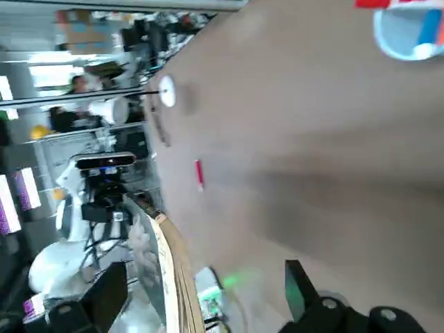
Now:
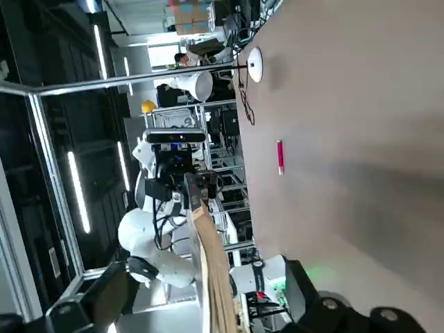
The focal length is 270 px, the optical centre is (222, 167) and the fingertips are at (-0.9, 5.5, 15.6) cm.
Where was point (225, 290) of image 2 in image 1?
[191, 290]
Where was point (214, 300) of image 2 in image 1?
[182, 300]
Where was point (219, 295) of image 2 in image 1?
[186, 295]
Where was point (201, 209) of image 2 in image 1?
[162, 216]
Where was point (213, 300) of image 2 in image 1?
[181, 299]
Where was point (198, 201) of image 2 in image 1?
[154, 211]
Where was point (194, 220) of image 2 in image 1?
[159, 224]
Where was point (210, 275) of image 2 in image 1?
[177, 274]
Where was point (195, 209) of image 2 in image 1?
[156, 217]
